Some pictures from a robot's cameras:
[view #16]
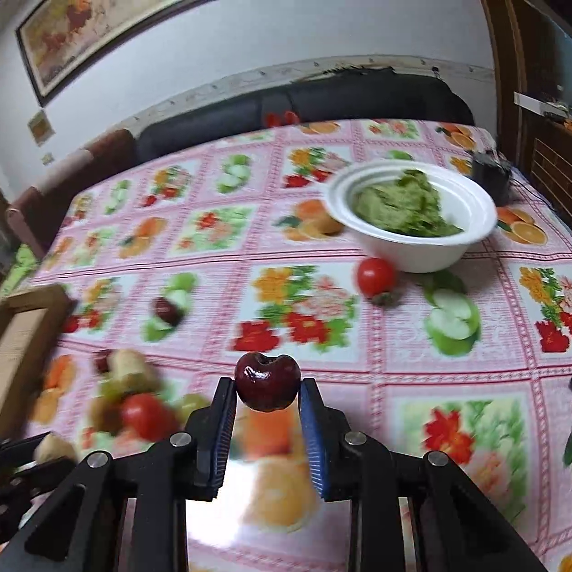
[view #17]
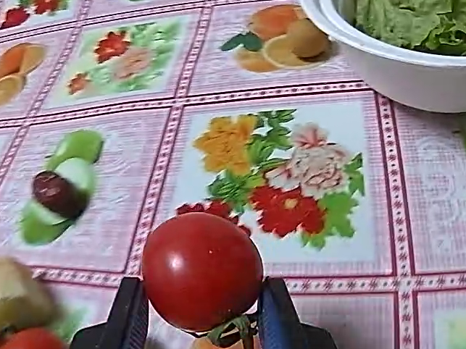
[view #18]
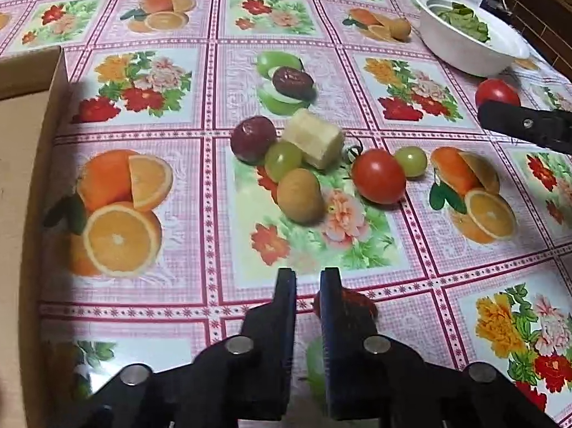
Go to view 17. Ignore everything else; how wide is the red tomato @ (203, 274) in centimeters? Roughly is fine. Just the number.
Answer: 3
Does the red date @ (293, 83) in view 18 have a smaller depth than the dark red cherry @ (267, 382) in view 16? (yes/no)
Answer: no
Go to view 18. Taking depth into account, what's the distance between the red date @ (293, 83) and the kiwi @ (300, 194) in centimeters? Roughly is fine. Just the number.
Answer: 11
